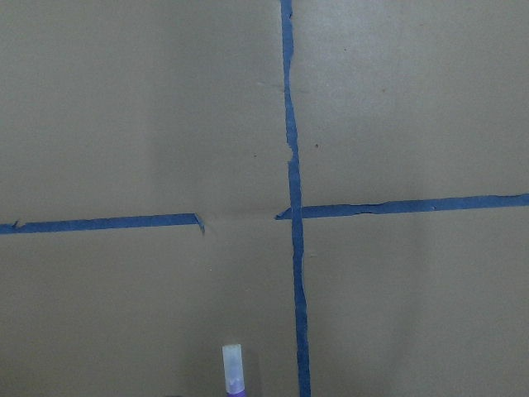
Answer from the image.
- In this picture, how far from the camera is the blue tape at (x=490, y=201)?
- Close to 31.2 centimetres.
